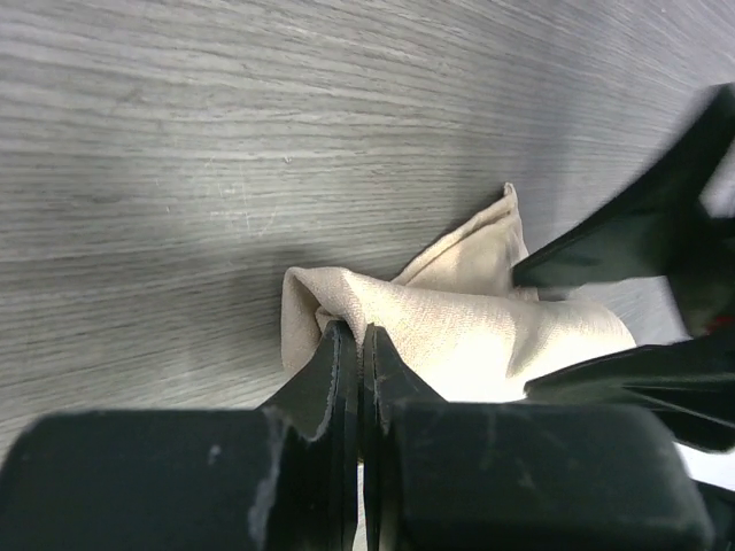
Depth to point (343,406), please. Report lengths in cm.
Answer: I'd estimate 8.0 cm.
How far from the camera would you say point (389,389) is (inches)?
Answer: The depth is 3.5 in.
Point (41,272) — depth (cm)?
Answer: The camera is 11.1 cm from point (41,272).
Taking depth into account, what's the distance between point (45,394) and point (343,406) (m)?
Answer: Somewhere around 0.092 m.
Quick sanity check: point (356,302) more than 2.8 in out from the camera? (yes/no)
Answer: Yes
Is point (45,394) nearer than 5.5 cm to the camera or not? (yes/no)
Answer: No
